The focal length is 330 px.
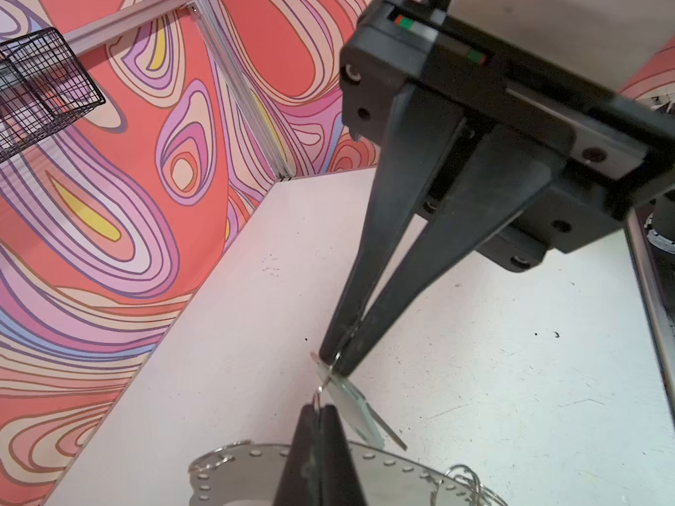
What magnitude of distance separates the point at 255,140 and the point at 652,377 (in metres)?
0.871

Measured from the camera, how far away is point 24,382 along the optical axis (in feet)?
1.580

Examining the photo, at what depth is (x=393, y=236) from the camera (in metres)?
0.095

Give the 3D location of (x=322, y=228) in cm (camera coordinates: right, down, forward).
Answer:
(-3.3, -5.0, 68.5)

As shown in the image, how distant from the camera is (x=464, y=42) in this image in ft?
0.323

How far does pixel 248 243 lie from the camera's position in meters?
0.752

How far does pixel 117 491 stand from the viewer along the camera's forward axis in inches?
17.43

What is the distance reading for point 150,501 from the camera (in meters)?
0.417

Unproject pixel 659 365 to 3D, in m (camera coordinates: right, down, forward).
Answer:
(0.304, 0.099, 0.334)

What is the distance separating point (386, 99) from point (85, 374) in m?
0.678

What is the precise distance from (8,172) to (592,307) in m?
0.806

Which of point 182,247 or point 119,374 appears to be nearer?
point 119,374

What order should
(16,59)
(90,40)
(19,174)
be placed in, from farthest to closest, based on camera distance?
(90,40)
(19,174)
(16,59)

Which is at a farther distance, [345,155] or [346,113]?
[345,155]

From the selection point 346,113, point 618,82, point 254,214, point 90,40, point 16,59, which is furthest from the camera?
point 254,214

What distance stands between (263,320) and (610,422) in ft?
1.469

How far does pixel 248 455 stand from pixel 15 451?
2.032 ft

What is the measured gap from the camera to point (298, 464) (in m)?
0.072

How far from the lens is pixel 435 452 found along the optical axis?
345mm

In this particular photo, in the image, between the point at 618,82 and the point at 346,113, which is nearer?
the point at 618,82

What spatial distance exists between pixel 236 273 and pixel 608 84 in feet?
2.196

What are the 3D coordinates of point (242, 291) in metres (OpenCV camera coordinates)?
(-0.188, 0.069, 0.639)

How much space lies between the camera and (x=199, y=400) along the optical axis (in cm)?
49.6
